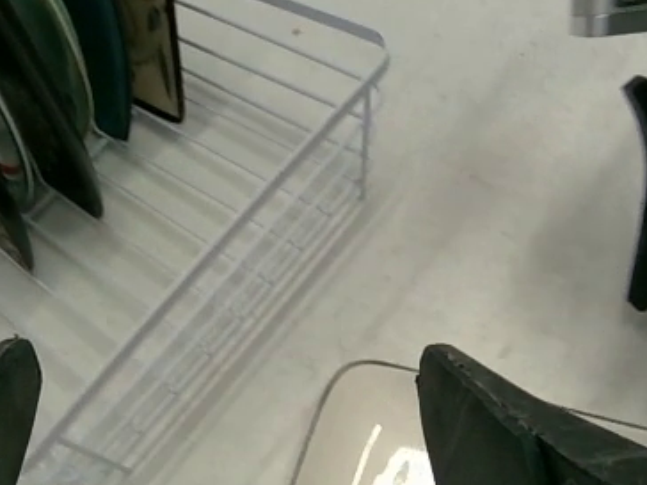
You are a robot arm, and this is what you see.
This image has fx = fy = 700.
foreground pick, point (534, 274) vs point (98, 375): point (98, 375)
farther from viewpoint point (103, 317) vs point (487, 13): point (487, 13)
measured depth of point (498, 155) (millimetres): 488
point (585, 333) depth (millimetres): 415
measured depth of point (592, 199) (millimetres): 461
